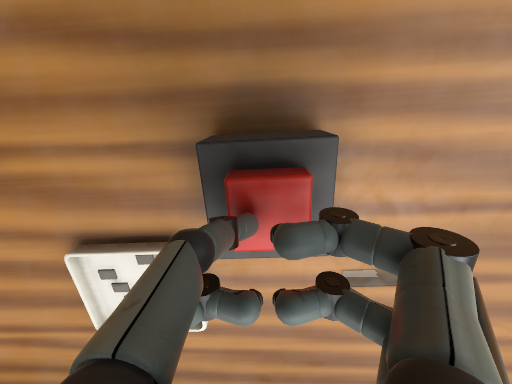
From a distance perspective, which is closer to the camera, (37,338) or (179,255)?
(179,255)

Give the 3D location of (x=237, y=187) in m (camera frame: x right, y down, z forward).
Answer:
(-0.012, -0.003, 0.137)

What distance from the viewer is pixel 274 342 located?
290 mm

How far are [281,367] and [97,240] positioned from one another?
0.304 meters

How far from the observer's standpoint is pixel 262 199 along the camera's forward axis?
14.0cm

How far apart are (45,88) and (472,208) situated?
41.6 cm

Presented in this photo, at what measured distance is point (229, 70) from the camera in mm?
174

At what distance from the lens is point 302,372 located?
0.312 m

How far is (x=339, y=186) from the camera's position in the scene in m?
0.208

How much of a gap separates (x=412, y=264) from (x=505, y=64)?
0.732 feet

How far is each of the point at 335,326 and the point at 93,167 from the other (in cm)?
33.8

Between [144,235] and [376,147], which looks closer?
[376,147]

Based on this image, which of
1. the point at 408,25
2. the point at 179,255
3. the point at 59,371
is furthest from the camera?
the point at 59,371

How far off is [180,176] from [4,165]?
0.574 feet

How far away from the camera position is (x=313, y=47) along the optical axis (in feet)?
0.549

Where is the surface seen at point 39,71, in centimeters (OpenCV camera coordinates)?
(-18.3, -10.2, 17.8)

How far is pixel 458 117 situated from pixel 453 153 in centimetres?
3.2

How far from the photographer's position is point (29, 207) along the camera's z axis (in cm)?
22.5

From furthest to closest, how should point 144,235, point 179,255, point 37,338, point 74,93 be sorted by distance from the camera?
point 37,338 → point 144,235 → point 74,93 → point 179,255

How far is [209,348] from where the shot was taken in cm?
29.8

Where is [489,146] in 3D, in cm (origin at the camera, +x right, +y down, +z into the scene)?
(21.1, -4.1, 19.1)

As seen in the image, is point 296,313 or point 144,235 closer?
point 296,313

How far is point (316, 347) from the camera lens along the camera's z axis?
29.2 centimetres
